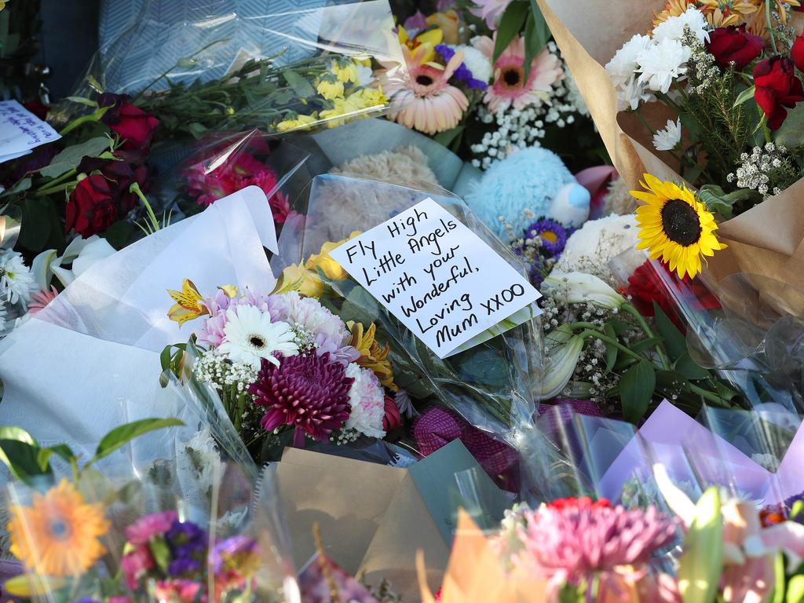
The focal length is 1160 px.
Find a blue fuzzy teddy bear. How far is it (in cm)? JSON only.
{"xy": [528, 191], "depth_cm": 143.7}
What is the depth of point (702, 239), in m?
1.08
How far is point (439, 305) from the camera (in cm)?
108.5
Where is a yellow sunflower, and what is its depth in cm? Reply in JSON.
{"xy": [675, 226], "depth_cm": 110.3}
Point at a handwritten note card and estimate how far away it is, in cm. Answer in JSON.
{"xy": [438, 278], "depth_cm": 110.2}
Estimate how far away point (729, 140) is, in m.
1.16
